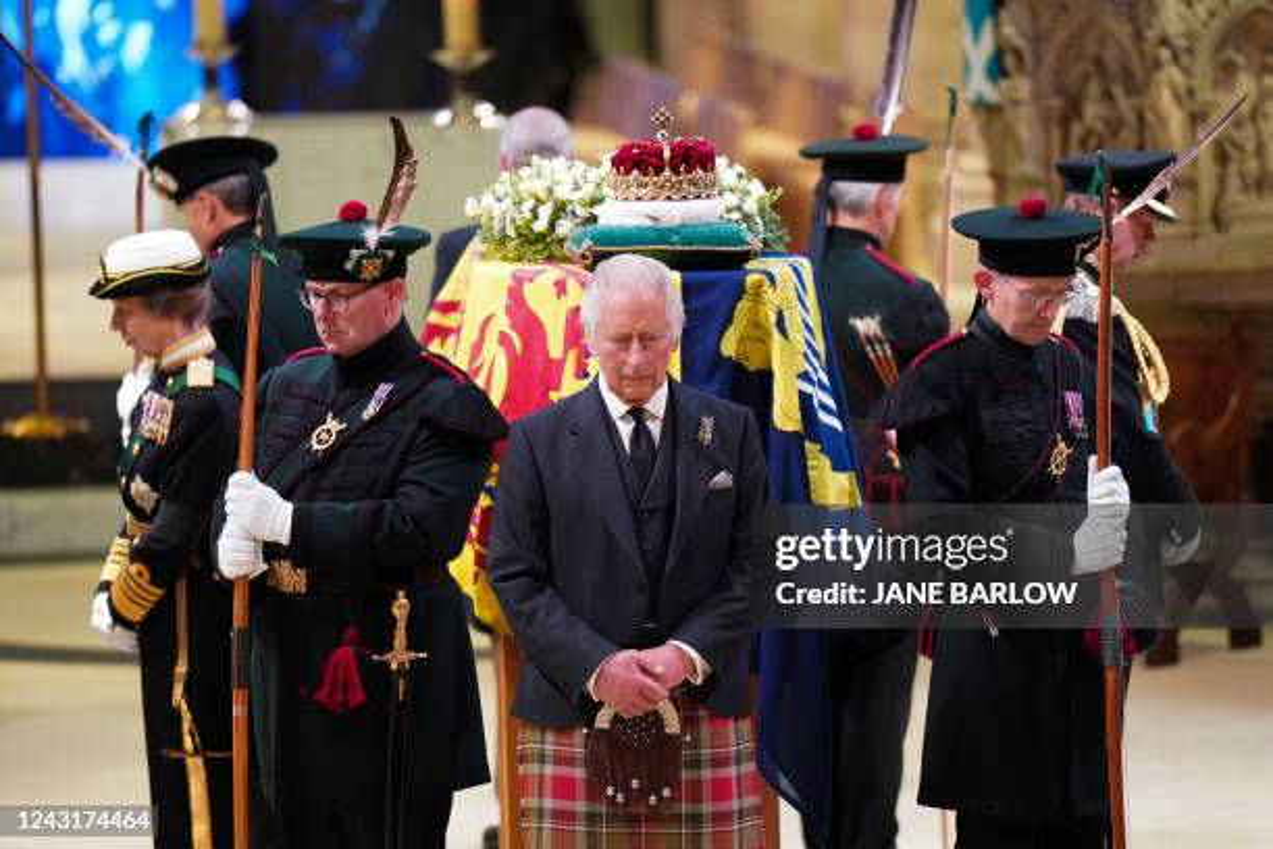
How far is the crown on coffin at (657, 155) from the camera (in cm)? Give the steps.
Endpoints: (610, 157), (716, 156)
Physical size ≈ 24.8 cm
Size in pixels = √((716 − 610)² + (157 − 156)²) = 106 px
Focal length ≈ 5980 px
Depth = focal length × physical size / size in pixels = 5980 × 24.8 / 106 = 1399.1 cm
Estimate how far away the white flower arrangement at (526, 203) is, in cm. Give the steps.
Endpoints: (466, 201), (603, 200)
Physical size ≈ 33.7 cm
Size in pixels = √((603 − 466)² + (201 − 200)²) = 137 px
Depth = focal length × physical size / size in pixels = 5980 × 33.7 / 137 = 1471.0 cm
